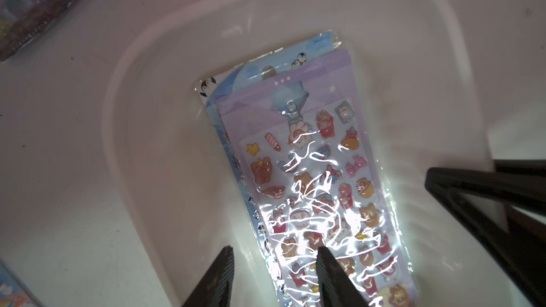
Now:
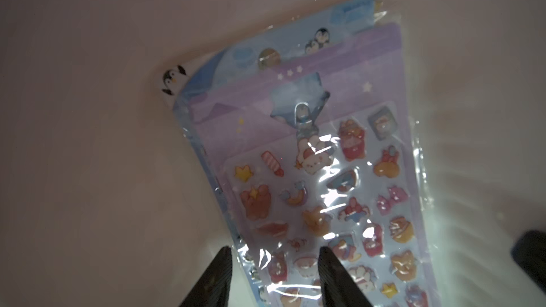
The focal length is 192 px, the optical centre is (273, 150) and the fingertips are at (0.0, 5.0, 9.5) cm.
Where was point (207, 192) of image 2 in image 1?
[226, 168]
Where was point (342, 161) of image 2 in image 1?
[319, 138]
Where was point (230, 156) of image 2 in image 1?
[244, 137]
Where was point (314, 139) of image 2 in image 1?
[300, 124]
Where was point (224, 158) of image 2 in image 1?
[239, 139]
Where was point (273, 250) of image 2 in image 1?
[274, 207]
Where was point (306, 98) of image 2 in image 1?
[294, 97]
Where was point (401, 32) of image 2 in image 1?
[350, 54]
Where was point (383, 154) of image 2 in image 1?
[347, 133]
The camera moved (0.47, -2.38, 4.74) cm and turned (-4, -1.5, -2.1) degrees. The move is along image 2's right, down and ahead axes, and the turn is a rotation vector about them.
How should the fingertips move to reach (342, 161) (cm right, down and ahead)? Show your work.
Match in image 1: (319, 138)
Lens distortion: small
With the camera's turn undone = (319, 138) rotated by (4, 1.5, 2.1) degrees = (325, 126)
Parallax in y = 126 − 161 = -35 px
Pixels from centre = 126 − 150 = -24 px
Depth = (focal length × move down − pixels from centre × move ahead) ÷ parallax = (192 × (-2.38) − (-24) × 4.74) ÷ (-35) = (-456.96 − (-113.76)) ÷ (-35) = -343.2 ÷ (-35) = 9.8 cm
Right of the camera = (x − centre x) × depth ÷ focal length = (342 − 273) × 9.8 ÷ 192 = 3.5 cm
Down from the camera = (y − centre y) × depth ÷ focal length = (161 − 150) × 9.8 ÷ 192 = 0.6 cm
From the fingertips = (right, down, depth) − fingertips = (3.5, 0.6, 9.8) − (0.0, 5.0, 9.5) = (3.5, -4.4, 0.3) cm
Would closing now pinch that exact spot? no
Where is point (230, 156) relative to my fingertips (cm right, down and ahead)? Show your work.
Match in image 1: (244, 137)
Lens distortion: small
With the camera's turn undone = (244, 137) rotated by (4, 1.5, 2.1) degrees = (250, 123)
Parallax in y = 123 − 156 = -33 px
Pixels from centre = 123 − 150 = -27 px
Depth = (focal length × move down − pixels from centre × move ahead) ÷ parallax = (192 × (-2.38) − (-27) × 4.74) ÷ (-33) = (-456.96 − (-127.98)) ÷ (-33) = -328.98 ÷ (-33) = 10.0 cm
Right of the camera = (x − centre x) × depth ÷ focal length = (230 − 273) × 10.0 ÷ 192 = -2.2 cm
Down from the camera = (y − centre y) × depth ÷ focal length = (156 − 150) × 10.0 ÷ 192 = 0.3 cm
From the fingertips = (right, down, depth) − fingertips = (-2.2, 0.3, 10.0) − (0.0, 5.0, 9.5) = (-2.2, -4.7, 0.5) cm
Would closing now pinch that exact spot? no
